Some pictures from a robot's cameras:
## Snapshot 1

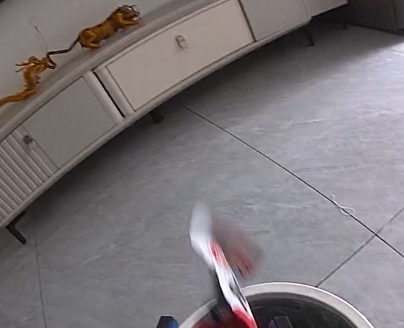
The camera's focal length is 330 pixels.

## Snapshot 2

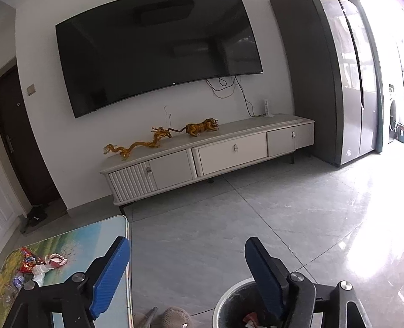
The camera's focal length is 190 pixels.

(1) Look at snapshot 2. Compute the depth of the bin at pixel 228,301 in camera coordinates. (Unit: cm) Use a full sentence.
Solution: The distance from the camera to the bin at pixel 228,301 is 39.8 centimetres.
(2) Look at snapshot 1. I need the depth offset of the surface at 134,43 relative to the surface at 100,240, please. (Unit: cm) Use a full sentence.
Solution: The surface at 134,43 is farther from the camera than the surface at 100,240 by 14.4 centimetres.
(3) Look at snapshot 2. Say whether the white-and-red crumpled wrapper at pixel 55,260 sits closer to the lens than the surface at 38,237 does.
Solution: yes
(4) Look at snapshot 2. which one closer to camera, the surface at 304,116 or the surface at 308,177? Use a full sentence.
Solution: When the surface at 304,116 and the surface at 308,177 are compared by distance to the camera, the closer is the surface at 308,177.
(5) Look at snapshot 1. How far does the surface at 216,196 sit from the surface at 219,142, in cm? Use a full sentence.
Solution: In the real scene, the surface at 219,142 and the surface at 216,196 are separated by 25.3 centimetres, point to point.
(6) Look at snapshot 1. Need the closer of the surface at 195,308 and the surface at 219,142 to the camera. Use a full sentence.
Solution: Of the surface at 195,308 and the surface at 219,142, the camera is closer to the surface at 195,308.
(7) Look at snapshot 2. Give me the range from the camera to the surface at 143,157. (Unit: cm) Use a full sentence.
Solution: The estimated depth of the surface at 143,157 from the camera is 119.0 centimetres.
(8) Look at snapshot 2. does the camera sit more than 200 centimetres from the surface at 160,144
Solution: no
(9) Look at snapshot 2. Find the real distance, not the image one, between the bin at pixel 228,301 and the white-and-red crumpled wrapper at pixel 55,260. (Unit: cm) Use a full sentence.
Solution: Going straight from the bin at pixel 228,301 to the white-and-red crumpled wrapper at pixel 55,260 covers 46.9 centimetres.
